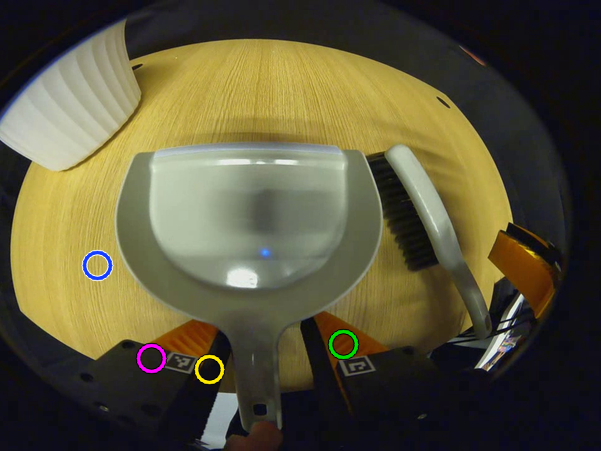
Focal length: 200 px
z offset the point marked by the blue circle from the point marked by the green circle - 0.024 m
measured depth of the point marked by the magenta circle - 0.046 m
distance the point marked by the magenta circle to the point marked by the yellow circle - 0.026 m
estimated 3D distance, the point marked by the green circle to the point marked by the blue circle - 0.204 m
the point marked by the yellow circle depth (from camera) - 0.058 m
